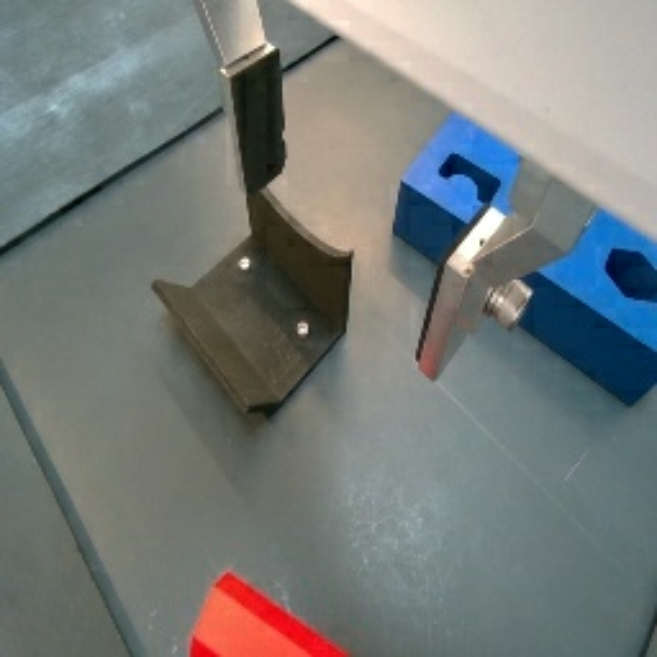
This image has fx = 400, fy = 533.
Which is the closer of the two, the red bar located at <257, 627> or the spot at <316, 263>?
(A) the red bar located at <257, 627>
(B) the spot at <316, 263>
(A) the red bar located at <257, 627>
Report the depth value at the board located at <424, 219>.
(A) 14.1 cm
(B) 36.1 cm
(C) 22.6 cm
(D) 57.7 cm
(B) 36.1 cm
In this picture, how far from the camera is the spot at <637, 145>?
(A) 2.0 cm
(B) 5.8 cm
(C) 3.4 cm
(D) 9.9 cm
(B) 5.8 cm
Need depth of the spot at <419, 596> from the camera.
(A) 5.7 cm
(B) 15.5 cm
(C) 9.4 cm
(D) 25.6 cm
(D) 25.6 cm
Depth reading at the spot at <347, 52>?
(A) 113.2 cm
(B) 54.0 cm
(B) 54.0 cm
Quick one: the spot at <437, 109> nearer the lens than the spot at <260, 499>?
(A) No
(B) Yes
(A) No
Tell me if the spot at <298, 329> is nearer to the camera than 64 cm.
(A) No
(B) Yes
(B) Yes
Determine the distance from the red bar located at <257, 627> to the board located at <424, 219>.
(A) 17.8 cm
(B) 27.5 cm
(B) 27.5 cm
